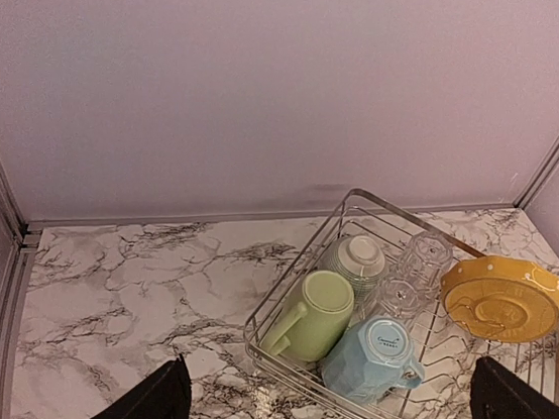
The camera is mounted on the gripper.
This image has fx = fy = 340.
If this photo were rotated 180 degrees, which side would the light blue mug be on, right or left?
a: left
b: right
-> a
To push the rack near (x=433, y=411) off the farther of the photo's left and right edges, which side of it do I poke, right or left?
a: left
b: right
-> b
